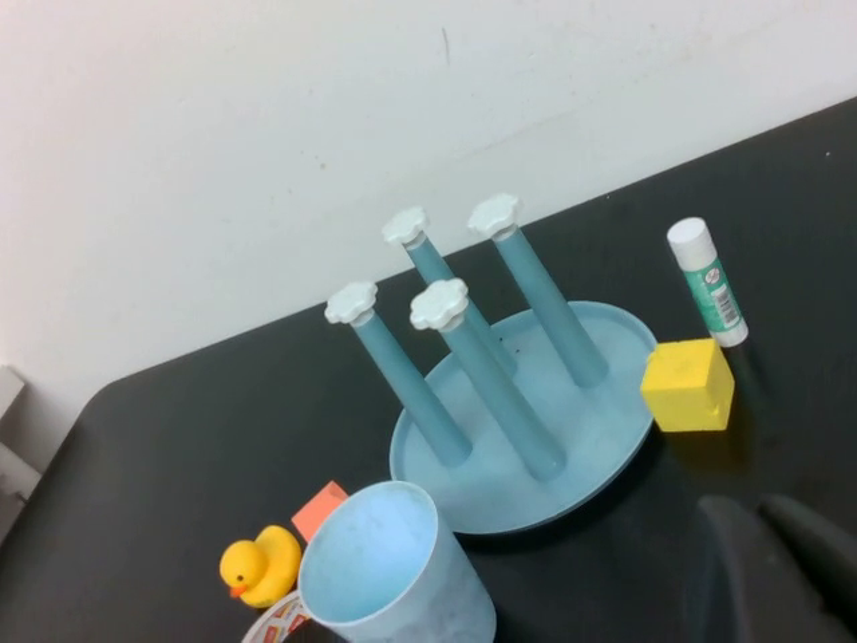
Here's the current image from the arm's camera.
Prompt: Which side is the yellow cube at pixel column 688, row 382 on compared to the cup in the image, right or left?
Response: right

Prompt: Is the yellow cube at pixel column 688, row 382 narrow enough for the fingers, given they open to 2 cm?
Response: no

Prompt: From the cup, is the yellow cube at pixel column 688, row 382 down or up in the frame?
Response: up

